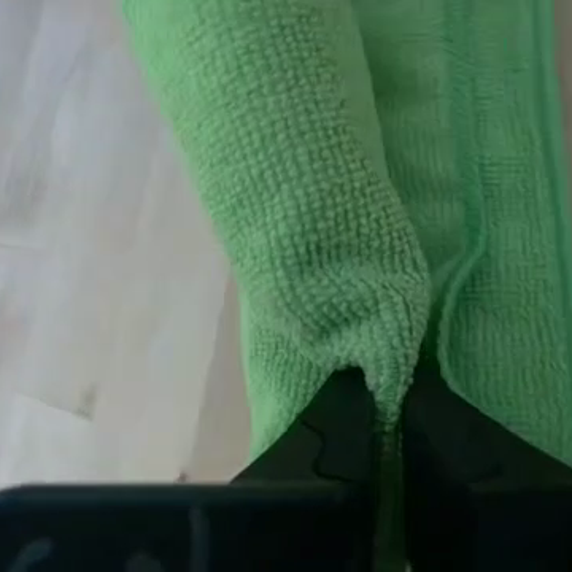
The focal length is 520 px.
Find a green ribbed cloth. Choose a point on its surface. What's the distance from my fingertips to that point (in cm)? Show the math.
Where the fingertips would meet: pixel (377, 381), depth ≈ 11.0 cm
Green ribbed cloth: pixel (363, 110), depth ≈ 11.3 cm
Forward = object depth - fingertip depth = 11.3 - 11.0 = 0.3 cm
Right of the fingertips ≈ -0.3 cm
Down from the fingertips ≈ -5.9 cm
Total distance = √(forward² + right² + down²) = √(0.3² + (-0.3)² + (-5.9)²) = 5.9 cm
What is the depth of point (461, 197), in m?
0.12
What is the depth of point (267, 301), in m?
0.10
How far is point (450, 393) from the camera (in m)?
0.08
